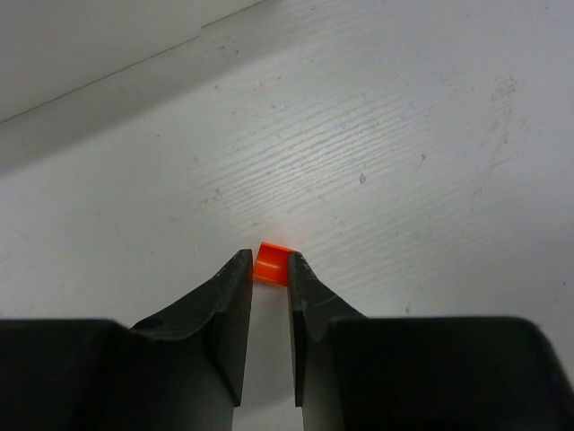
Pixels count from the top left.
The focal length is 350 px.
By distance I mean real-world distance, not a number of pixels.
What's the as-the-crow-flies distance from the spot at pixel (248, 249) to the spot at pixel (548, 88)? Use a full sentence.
Measured in 3D, the distance from the spot at pixel (248, 249) to the spot at pixel (548, 88) is 17.5 cm.
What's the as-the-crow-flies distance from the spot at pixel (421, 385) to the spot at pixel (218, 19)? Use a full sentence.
Measured in 3D, the distance from the spot at pixel (421, 385) to the spot at pixel (218, 19) is 17.9 cm.
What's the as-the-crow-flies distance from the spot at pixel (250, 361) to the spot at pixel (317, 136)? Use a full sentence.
Measured in 3D, the distance from the spot at pixel (250, 361) to the spot at pixel (317, 136) is 10.8 cm.
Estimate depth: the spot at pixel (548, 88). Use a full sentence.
The spot at pixel (548, 88) has a depth from the camera of 18.1 cm.
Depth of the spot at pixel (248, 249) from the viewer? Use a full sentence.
The spot at pixel (248, 249) has a depth from the camera of 14.7 cm.
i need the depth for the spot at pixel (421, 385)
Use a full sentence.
From the viewpoint of this photo, the spot at pixel (421, 385) is 3.0 cm away.
